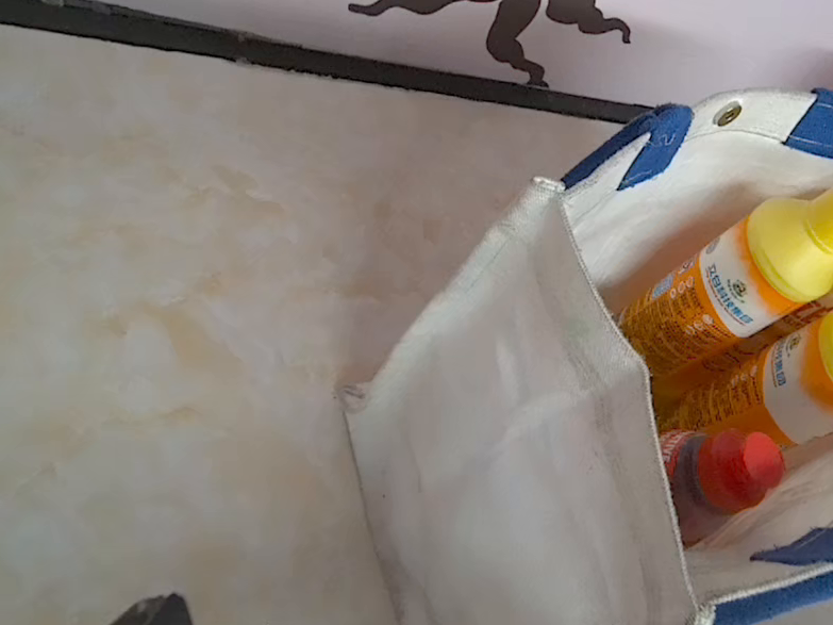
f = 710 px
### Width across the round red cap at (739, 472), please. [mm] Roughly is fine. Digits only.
34

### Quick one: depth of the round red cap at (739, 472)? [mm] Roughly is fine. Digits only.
284

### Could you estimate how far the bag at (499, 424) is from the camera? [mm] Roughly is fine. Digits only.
294

